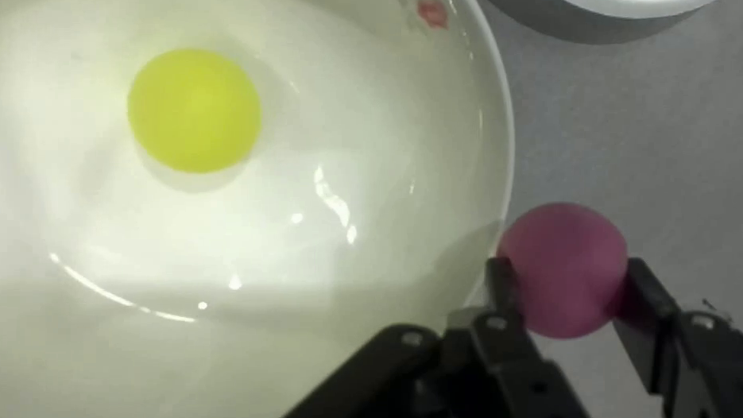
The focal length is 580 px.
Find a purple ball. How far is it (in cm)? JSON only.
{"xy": [563, 235], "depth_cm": 16.3}
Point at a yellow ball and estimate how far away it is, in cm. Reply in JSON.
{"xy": [193, 110], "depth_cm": 17.5}
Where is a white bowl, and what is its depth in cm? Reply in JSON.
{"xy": [389, 133], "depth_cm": 22.4}
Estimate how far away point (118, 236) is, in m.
0.203
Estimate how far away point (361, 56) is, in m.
0.210
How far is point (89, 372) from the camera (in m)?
0.184
